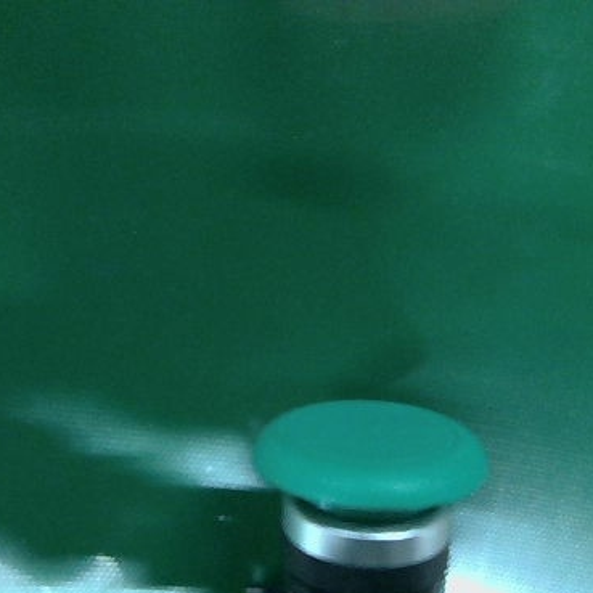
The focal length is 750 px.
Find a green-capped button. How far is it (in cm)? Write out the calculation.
Position in the image: (375, 458)
Endpoints: (256, 459), (486, 459)
Size in pixels = 486 - 256 = 230 px
Real size ~ 4.0 cm
Depth = focal length * real size / size in pixels = 750 * 4.0 / 230 = 13.0 cm
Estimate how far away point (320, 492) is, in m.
0.124
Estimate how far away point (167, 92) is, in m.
0.124
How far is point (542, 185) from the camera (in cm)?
13.7
